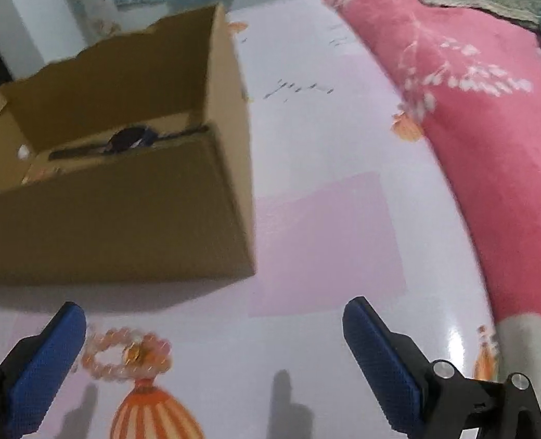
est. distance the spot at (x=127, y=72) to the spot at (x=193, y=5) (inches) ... 66
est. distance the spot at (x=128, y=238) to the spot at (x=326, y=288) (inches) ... 5
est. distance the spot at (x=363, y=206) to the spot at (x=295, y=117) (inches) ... 5
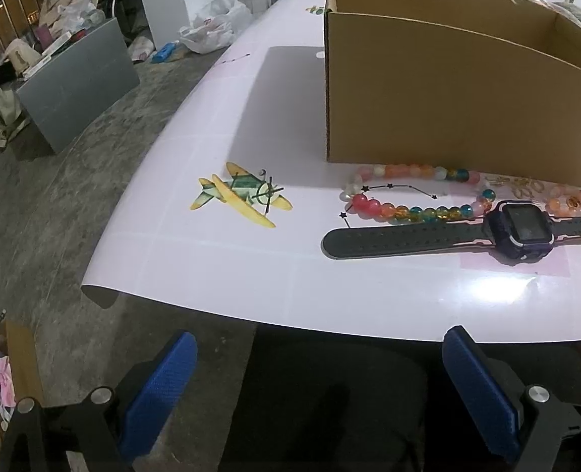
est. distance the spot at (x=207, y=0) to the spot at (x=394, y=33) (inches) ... 75
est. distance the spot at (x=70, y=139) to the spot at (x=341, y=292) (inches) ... 59
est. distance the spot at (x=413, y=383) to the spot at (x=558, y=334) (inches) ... 4
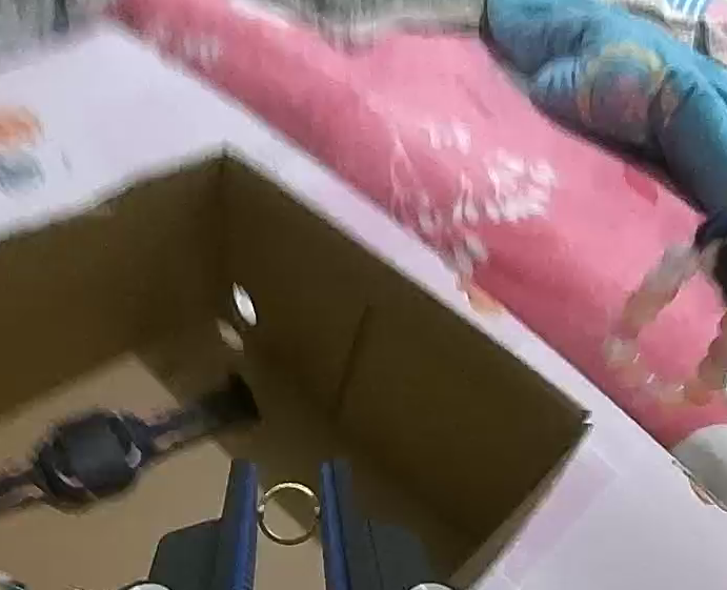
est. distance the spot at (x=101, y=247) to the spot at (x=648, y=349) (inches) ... 13
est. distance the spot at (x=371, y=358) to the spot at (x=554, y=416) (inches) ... 4
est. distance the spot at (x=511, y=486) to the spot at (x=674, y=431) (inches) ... 7
